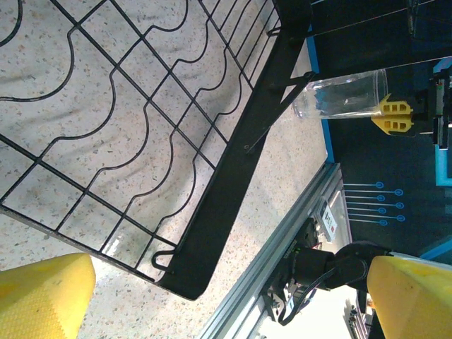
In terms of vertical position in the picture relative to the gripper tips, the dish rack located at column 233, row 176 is further up.
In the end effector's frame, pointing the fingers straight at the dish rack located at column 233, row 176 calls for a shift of 0.3 centimeters to the right and 5.9 centimeters down.
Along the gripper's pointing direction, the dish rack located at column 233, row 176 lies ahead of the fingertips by 17.4 centimeters.
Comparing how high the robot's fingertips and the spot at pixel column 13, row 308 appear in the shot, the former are higher.
